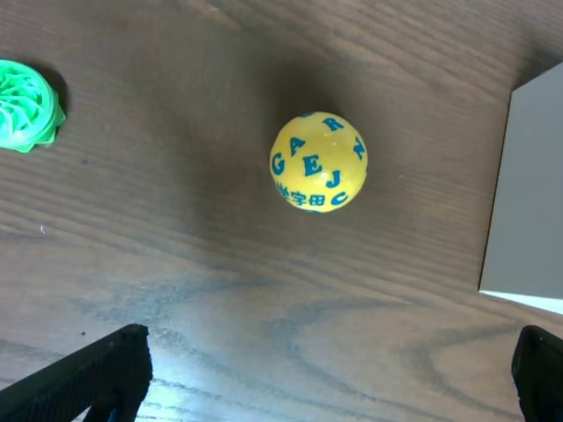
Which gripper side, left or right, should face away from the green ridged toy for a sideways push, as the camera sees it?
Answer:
Right
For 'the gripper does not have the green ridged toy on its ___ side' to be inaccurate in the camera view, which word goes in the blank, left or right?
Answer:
Left
